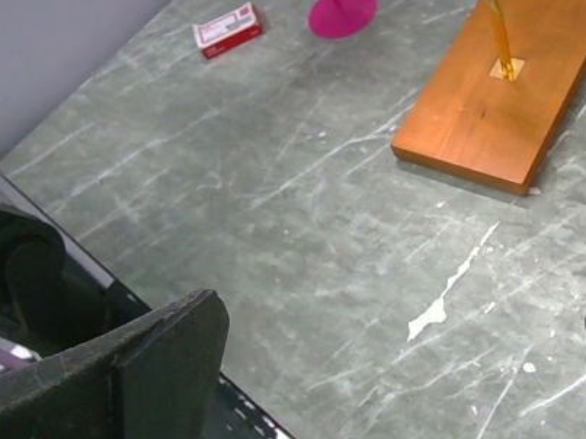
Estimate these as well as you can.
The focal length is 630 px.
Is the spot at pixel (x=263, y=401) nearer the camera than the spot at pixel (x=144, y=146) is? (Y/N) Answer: Y
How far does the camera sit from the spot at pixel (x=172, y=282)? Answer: 56.6cm
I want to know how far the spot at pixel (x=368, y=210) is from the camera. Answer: 52.1cm
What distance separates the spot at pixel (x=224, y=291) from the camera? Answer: 53.9cm
